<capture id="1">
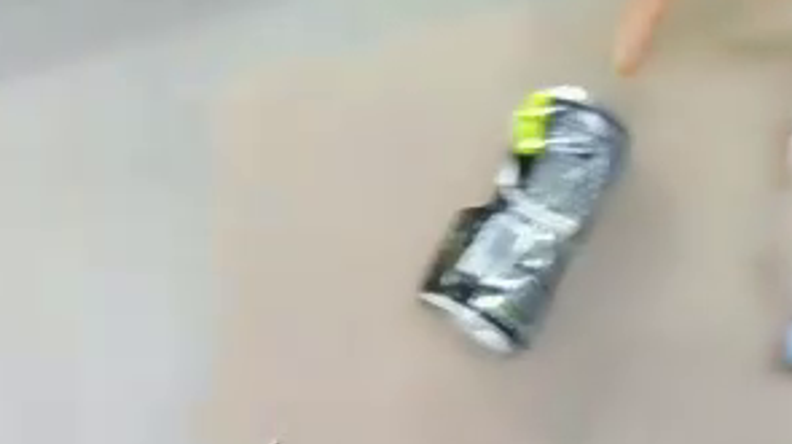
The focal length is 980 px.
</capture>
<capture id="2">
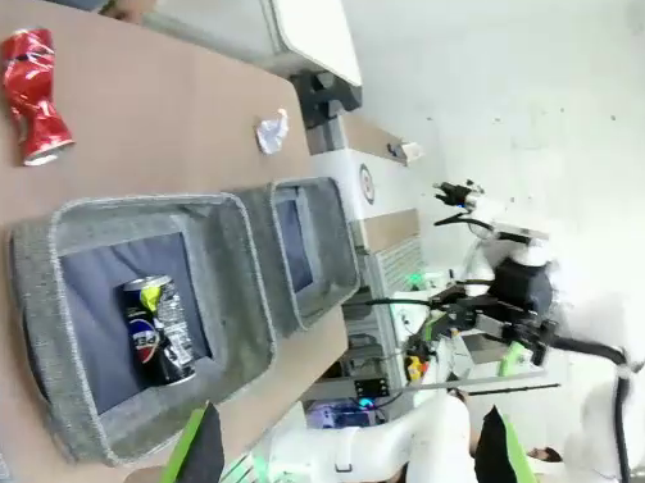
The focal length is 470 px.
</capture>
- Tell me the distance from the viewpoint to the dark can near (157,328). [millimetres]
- Approximately 449 millimeters.
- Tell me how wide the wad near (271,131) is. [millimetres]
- Approximately 55 millimeters.
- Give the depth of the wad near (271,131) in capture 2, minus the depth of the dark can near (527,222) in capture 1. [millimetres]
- 352 millimeters.
